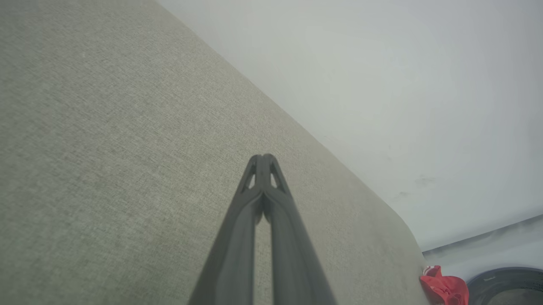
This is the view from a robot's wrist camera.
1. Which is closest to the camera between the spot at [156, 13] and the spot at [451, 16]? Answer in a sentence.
Out of the spot at [156, 13] and the spot at [451, 16], closest to the camera is the spot at [156, 13].
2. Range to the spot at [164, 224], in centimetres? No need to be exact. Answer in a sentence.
The photo places the spot at [164, 224] at a depth of 16 cm.
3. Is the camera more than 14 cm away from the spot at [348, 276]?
Yes.
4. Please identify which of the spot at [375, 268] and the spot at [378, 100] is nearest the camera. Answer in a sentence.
Weighing the spot at [375, 268] against the spot at [378, 100] for camera distance, the nearer is the spot at [375, 268].
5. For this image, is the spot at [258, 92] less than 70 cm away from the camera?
Yes.
